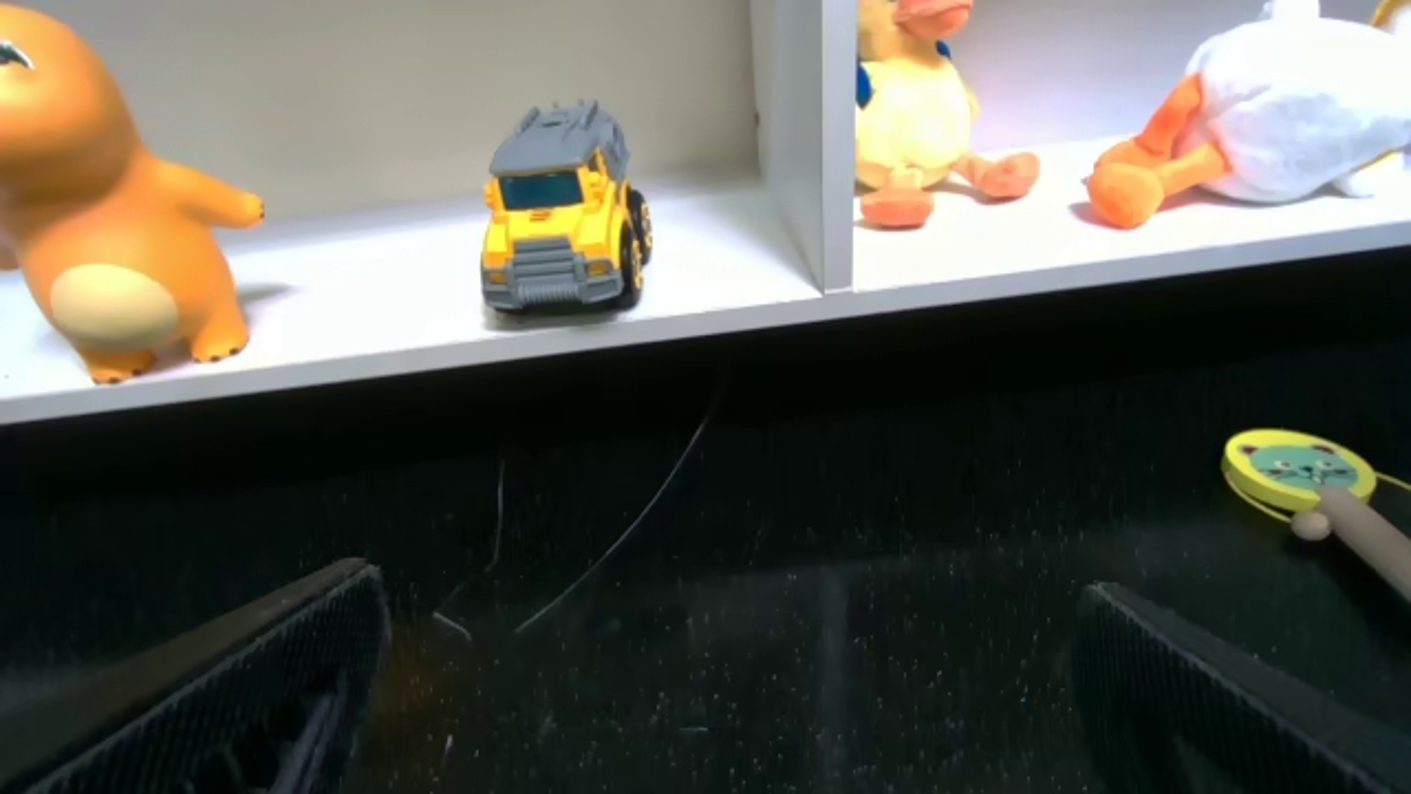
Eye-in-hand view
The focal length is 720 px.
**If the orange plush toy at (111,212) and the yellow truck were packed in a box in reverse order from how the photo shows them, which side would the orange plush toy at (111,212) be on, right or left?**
right

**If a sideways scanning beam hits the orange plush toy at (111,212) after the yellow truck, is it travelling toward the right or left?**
left

